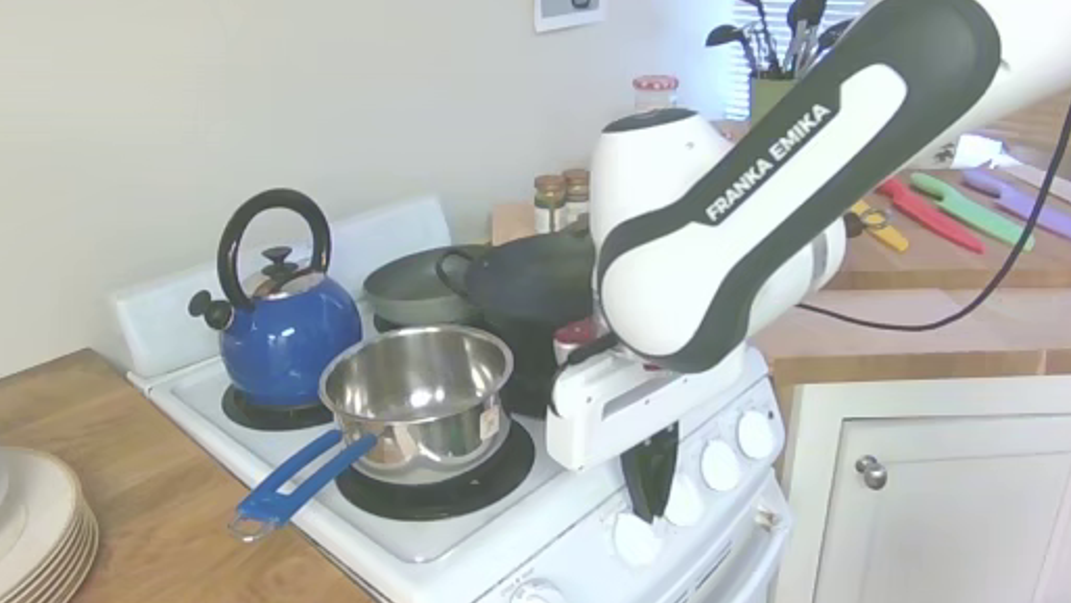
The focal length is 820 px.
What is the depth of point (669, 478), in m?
0.692
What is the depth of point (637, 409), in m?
0.631
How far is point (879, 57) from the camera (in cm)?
36.6
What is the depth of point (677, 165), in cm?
55.0
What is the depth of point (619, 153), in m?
0.562
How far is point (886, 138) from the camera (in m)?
0.371
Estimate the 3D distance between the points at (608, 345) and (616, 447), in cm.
8.2
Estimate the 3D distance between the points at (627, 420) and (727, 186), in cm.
25.7
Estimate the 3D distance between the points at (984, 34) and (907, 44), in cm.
2.8
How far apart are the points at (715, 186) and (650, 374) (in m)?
0.229
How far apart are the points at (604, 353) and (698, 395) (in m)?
0.114
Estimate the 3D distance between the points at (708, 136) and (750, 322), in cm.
14.7
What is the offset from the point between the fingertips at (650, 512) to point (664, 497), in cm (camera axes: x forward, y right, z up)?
-1.2, 0.9, 1.6
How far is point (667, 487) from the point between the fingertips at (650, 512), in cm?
3.1
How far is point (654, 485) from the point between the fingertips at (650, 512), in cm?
4.0
